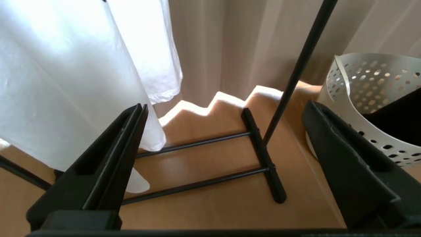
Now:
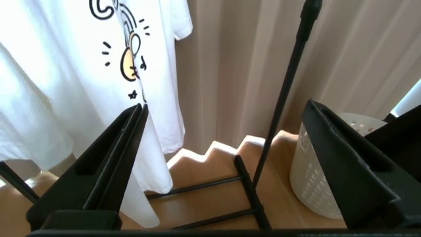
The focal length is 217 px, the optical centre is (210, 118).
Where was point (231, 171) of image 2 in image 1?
[238, 126]
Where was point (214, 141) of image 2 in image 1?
[218, 92]
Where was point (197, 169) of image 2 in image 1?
[199, 123]
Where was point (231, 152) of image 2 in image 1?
[239, 104]
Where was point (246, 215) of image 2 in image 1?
[255, 174]
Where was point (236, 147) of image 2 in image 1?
[244, 99]
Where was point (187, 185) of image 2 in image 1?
[186, 141]
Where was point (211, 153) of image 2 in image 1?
[215, 106]
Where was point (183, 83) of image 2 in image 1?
[178, 8]
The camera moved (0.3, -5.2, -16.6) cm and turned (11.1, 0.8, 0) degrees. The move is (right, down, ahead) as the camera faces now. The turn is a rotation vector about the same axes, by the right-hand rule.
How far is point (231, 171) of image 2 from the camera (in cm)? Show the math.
Same point in image 1: (238, 126)
Lens distortion: small
Without the rotation = (238, 126) rotated by (-11.1, -0.8, 0) degrees = (236, 169)
Shift in x = 236 - 231 = 5 px, too small to triangulate
Depth ~ 110.1 cm
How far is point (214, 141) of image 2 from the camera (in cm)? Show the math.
Same point in image 1: (218, 92)
Lens distortion: small
Without the rotation = (218, 92) rotated by (-11.1, -0.8, 0) degrees = (215, 134)
Shift in y = 134 - 141 = -7 px, too small to triangulate
Depth ~ 119.3 cm
